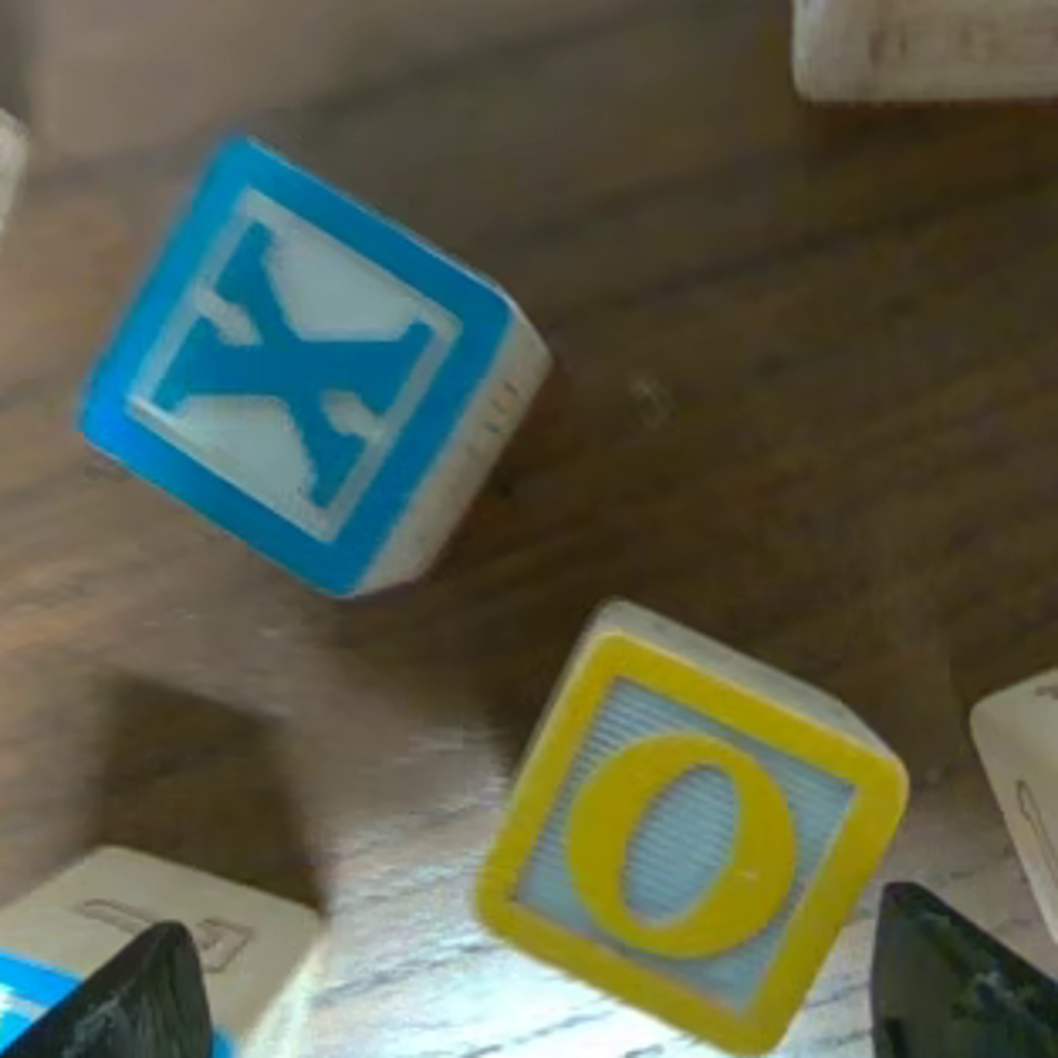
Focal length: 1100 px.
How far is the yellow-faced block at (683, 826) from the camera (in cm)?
9.3
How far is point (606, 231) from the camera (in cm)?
12.1
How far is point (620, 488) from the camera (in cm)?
12.3
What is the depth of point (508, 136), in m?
0.12
